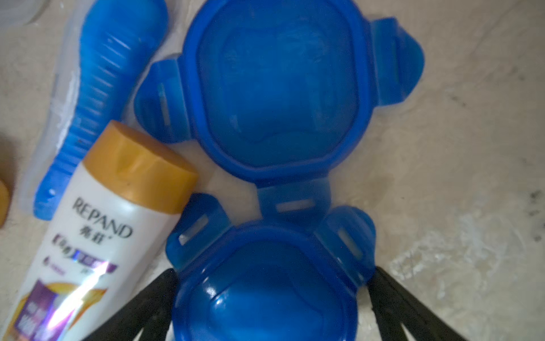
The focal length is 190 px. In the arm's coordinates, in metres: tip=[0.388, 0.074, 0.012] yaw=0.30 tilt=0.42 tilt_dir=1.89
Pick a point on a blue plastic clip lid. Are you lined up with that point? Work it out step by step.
Blue plastic clip lid: at (266, 310)
Going straight down, the gripper lands at: (272, 279)
Gap right in the picture ≈ -0.003 m
Gap up in the picture ≈ -0.002 m
Picture right, in the arm's axes = (cos(yaw), sin(yaw)) = (cos(0.30), sin(0.30)) = (0.955, 0.296)
Picture up, in the arm's axes = (-sin(yaw), cos(yaw)) = (-0.296, 0.955)
Move = gap right × picture right + gap up × picture up = -0.003 × (0.955, 0.296) + (-0.002) × (-0.296, 0.955) = (-0.002, -0.003) m
Target = tip + move = (0.388, 0.074) + (-0.002, -0.003) = (0.386, 0.071) m
Distance to move = √((-0.002)² + (-0.003)²) = 0.004 m
Lined up (within 0.02 m)? 0.004 < 0.02, so yes
